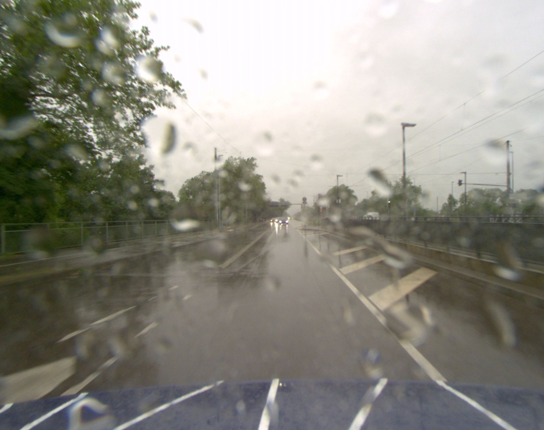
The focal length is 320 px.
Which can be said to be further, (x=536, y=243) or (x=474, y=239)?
(x=474, y=239)

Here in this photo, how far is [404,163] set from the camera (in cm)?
1253

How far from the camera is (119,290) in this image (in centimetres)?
792

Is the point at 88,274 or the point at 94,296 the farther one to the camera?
the point at 88,274

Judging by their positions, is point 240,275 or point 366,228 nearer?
point 240,275

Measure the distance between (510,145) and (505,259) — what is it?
48.6 m

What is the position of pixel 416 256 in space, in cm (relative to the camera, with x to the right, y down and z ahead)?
(484, 138, 1062)

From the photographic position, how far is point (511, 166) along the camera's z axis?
44107 mm

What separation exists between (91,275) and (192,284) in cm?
453

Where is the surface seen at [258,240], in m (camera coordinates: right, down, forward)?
(-0.94, 1.78, 21.87)

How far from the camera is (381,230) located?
49.1ft

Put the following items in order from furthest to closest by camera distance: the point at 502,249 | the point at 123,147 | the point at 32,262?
the point at 123,147 → the point at 32,262 → the point at 502,249

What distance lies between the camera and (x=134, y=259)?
1327cm

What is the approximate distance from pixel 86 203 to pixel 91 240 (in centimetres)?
1720

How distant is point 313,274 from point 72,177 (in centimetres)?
1281

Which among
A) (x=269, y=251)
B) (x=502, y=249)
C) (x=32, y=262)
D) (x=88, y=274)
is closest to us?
(x=502, y=249)

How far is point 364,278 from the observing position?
832 centimetres

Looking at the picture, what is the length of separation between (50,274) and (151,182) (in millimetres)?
28213

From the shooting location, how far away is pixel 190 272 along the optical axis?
1030 centimetres

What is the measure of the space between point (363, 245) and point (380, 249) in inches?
111

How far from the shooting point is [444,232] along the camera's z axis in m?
8.95

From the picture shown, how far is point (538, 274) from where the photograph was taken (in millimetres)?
5821

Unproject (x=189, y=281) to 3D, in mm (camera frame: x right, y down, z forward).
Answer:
(-2251, 1818, 8763)
